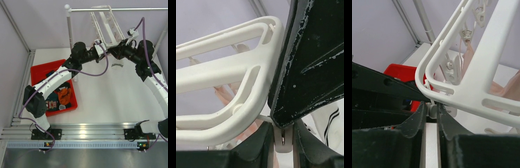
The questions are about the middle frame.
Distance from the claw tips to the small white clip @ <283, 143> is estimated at 1.0 inches.
